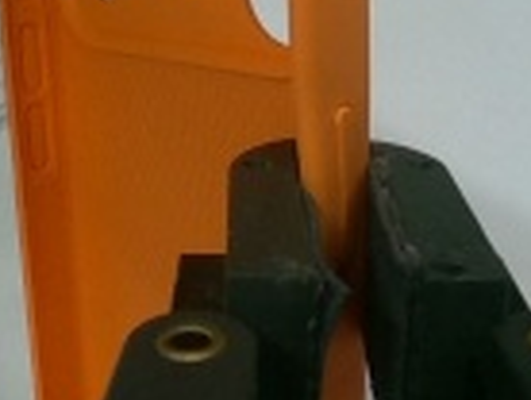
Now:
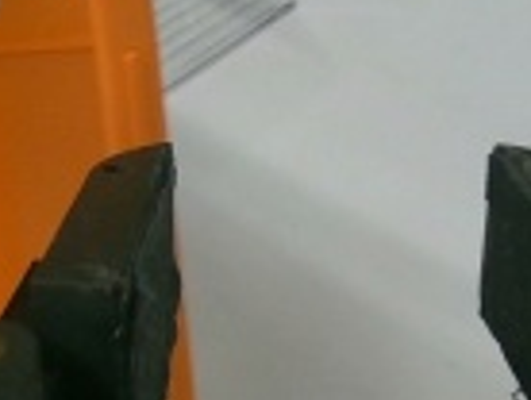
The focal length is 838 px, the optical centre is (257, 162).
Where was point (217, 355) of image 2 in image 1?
hidden
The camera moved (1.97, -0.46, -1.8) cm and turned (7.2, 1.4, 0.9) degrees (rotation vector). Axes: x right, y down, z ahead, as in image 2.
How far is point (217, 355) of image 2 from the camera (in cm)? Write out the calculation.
In image 1: hidden, so can't triangulate
Depth by eye ≈ 25.7 cm
